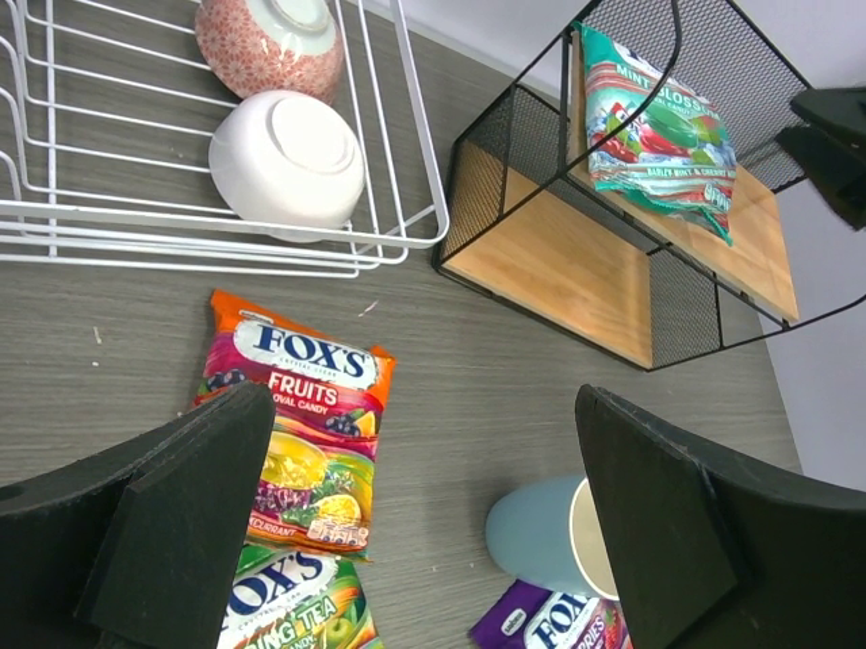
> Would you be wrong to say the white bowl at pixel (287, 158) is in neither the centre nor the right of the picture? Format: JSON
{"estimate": "no"}
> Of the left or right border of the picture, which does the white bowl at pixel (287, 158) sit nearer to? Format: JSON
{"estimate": "left"}
